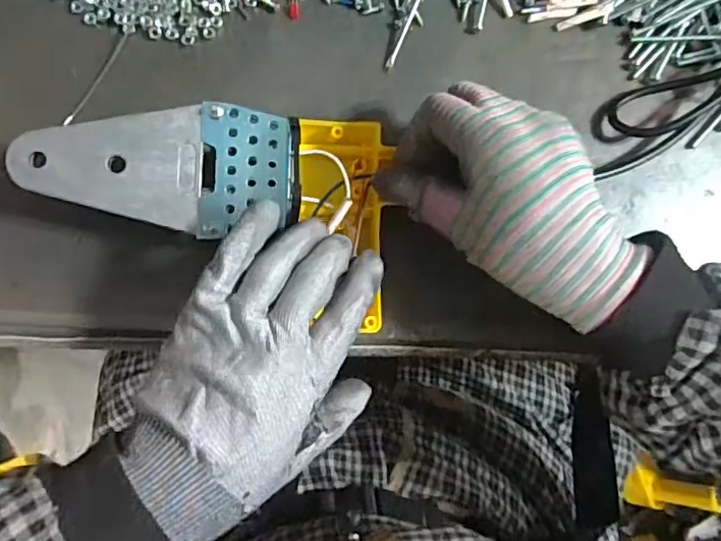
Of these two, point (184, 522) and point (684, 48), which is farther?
point (684, 48)

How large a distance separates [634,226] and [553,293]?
0.128 m

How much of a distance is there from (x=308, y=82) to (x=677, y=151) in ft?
0.776

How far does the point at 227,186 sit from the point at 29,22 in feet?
0.530

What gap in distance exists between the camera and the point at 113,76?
321mm

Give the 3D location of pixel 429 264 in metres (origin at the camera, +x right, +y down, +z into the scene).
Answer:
(0.040, -0.005, 0.346)

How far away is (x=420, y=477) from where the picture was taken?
39.2cm

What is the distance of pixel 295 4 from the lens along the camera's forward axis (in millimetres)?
336

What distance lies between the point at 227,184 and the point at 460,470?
0.251m

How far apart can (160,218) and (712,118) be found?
34.1cm

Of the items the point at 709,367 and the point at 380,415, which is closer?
the point at 709,367

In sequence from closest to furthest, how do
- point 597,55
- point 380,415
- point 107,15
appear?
point 107,15
point 597,55
point 380,415

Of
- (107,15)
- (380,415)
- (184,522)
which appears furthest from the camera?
(380,415)

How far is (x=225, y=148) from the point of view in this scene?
29.1 cm

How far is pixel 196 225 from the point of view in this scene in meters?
0.287

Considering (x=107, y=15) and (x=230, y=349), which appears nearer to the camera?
(x=230, y=349)

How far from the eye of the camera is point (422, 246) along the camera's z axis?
1.135 feet

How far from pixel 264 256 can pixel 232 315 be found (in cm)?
3.1

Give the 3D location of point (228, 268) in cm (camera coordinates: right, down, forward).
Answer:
(-6.1, -0.2, 26.3)

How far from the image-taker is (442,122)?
0.276 metres

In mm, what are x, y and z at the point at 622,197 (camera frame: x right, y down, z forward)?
(161, -46, 361)

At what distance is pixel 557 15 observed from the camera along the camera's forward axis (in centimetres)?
35.7

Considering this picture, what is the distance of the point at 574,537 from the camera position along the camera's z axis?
1.438ft
